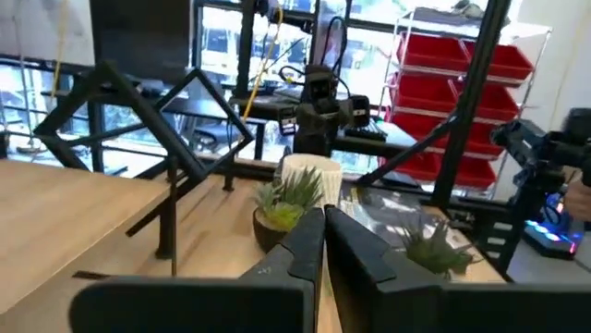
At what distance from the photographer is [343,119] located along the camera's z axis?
573 mm

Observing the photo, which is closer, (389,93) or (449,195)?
(449,195)

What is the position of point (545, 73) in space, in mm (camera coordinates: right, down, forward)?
(2365, -917, 2830)

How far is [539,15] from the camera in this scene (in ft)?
8.979

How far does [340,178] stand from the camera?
0.563 m

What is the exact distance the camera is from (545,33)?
2745mm

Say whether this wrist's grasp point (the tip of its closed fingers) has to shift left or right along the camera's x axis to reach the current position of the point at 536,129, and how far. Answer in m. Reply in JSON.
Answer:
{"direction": "right", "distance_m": 0.670}

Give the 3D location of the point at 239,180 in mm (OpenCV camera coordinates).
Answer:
(-158, 31, 805)

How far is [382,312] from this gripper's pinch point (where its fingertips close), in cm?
5.7

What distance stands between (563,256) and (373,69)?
2.387 m

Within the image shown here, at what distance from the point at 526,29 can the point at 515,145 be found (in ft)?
8.938

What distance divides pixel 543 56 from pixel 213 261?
11.799ft

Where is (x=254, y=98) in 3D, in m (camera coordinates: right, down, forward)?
(-0.180, -0.291, 1.228)

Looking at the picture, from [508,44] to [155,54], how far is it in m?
3.313

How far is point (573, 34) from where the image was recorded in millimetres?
2709

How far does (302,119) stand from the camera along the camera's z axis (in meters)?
0.579

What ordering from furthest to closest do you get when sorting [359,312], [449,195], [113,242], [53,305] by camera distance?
[449,195], [53,305], [113,242], [359,312]

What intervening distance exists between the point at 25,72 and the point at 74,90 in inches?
139.21

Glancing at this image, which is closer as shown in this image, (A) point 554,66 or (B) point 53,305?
(B) point 53,305

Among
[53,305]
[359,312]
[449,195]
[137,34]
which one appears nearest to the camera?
[359,312]

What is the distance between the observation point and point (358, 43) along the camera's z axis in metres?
3.080

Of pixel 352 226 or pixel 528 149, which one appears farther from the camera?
pixel 528 149

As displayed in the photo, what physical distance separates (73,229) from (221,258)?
26.8 cm

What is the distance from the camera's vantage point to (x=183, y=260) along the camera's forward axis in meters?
0.459

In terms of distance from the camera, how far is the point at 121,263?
1.421 feet

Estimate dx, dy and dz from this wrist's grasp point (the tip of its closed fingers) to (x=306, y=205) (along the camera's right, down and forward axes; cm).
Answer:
(0.3, 4.3, 39.9)

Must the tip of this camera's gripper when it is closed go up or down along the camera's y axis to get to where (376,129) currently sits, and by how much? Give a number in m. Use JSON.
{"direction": "up", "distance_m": 0.191}
